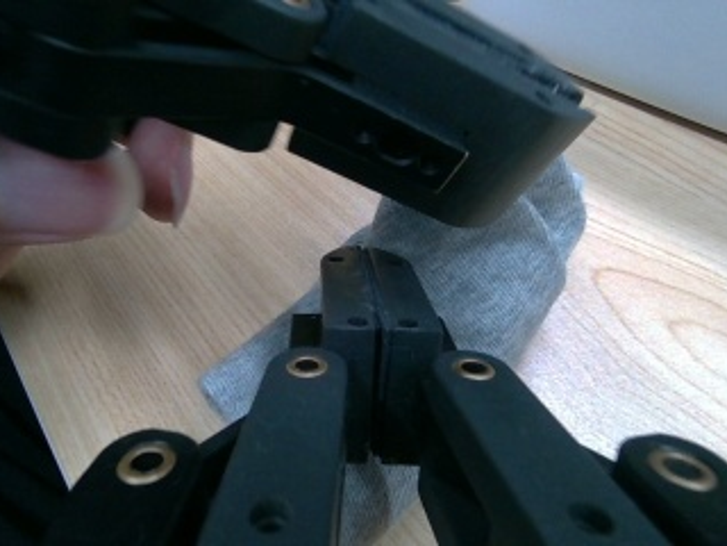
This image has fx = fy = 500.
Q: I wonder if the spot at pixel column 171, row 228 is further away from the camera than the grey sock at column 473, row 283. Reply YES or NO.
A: YES
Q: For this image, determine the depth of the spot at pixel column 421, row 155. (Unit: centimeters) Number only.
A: 6.7
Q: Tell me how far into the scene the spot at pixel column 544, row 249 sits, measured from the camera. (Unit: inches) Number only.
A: 4.6
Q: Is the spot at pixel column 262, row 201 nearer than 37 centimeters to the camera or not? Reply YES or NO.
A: YES
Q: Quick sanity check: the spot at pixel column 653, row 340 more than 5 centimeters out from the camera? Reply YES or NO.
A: YES
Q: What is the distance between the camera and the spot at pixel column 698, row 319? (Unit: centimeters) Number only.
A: 13.1
